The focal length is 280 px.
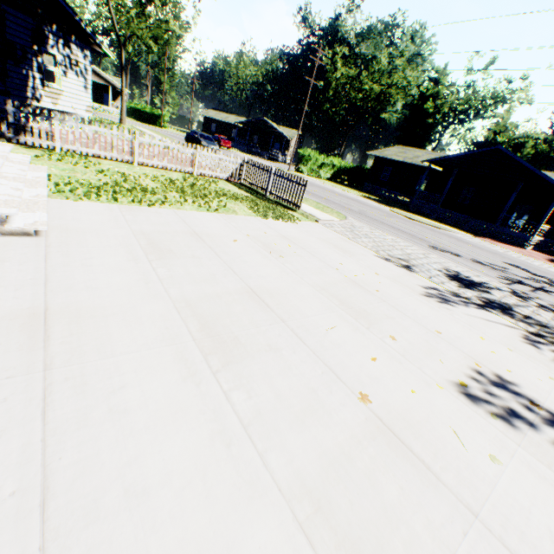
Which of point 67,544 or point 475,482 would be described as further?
point 475,482

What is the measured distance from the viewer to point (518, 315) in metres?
6.52

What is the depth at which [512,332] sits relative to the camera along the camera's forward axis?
555 cm

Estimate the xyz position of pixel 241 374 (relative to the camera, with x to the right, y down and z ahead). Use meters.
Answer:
(-0.35, 0.97, 2.75)

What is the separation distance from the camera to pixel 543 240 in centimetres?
2378

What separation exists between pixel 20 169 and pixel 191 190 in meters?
4.77

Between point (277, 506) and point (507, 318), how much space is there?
679 cm

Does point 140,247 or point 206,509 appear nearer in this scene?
point 206,509

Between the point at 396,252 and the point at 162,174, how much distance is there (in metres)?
9.43

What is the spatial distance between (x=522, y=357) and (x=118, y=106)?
67.0 meters

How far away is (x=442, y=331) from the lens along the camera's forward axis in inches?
189

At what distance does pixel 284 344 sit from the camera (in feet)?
11.0

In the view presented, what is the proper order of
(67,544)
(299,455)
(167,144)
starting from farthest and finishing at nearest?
(167,144)
(299,455)
(67,544)

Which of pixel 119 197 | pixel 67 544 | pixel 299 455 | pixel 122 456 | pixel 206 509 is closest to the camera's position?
pixel 67 544

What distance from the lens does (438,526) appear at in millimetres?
1954

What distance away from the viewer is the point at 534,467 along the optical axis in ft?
8.66

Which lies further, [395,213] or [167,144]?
[395,213]

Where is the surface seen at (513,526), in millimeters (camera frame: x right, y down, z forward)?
(1784, 1882, 2088)

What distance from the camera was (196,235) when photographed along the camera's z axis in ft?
19.5

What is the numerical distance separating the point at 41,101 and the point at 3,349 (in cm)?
1785

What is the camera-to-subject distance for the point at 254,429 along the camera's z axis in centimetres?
226

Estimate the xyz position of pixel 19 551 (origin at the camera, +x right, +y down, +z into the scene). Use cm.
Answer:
(-127, 135, 136)

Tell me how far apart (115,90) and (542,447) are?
239 feet
